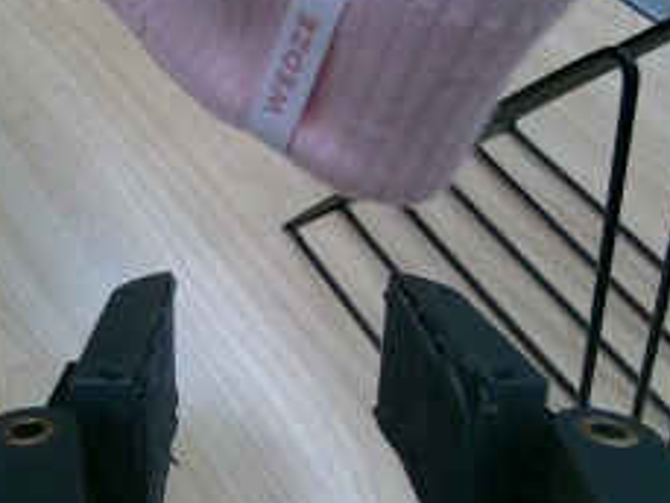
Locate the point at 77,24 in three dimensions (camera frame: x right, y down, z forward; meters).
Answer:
(-0.167, -0.148, 0.397)

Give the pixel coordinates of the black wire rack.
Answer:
[662,252]

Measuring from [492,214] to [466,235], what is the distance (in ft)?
0.072

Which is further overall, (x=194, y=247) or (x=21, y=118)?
(x=21, y=118)

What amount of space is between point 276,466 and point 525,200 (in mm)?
205

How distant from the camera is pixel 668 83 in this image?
452 millimetres

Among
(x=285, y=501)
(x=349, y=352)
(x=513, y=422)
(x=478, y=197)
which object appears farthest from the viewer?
(x=478, y=197)

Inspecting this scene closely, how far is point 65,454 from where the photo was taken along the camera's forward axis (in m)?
0.063

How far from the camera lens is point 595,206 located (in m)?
0.376

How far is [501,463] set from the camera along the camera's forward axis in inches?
2.74

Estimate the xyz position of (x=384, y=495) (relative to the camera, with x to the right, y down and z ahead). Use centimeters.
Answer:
(2.0, 10.1, 26.6)

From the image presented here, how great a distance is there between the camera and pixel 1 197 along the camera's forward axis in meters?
0.313

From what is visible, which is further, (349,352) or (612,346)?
(612,346)

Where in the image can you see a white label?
(299,57)

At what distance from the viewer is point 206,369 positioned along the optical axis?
0.282 meters

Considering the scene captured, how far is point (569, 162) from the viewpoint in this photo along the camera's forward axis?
15.59 inches

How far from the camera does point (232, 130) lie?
1.203 feet

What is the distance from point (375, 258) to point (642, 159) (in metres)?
0.183

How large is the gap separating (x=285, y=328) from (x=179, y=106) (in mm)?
157
